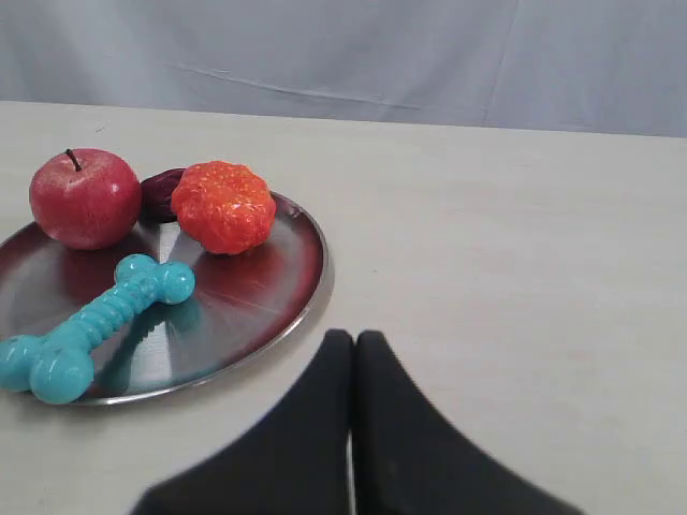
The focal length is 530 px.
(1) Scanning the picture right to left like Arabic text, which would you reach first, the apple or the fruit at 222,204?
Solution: The fruit.
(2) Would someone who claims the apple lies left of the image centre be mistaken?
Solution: No.
